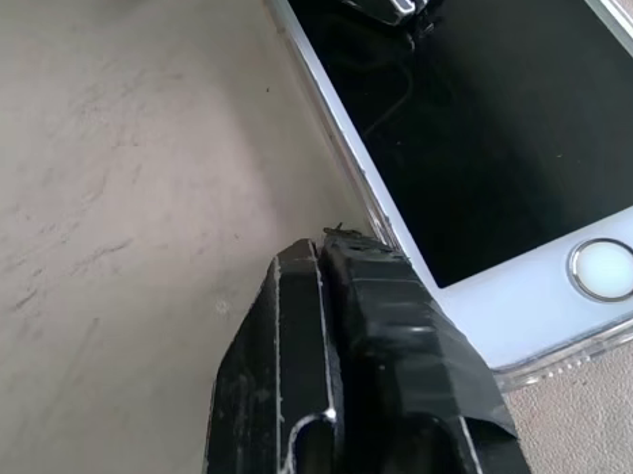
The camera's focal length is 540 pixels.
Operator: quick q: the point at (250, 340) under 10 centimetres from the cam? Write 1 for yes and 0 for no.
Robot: 1
